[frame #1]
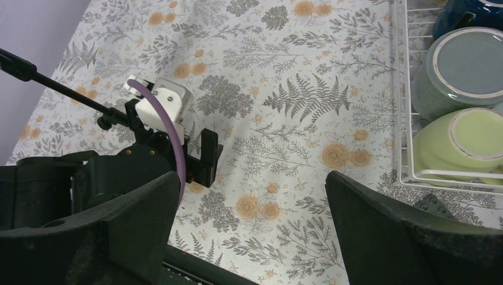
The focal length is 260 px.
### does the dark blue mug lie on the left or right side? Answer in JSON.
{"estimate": "right"}

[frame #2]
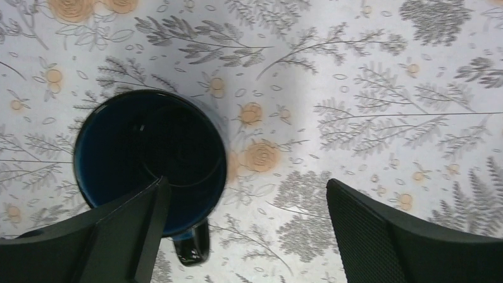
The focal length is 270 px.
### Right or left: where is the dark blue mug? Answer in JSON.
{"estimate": "left"}

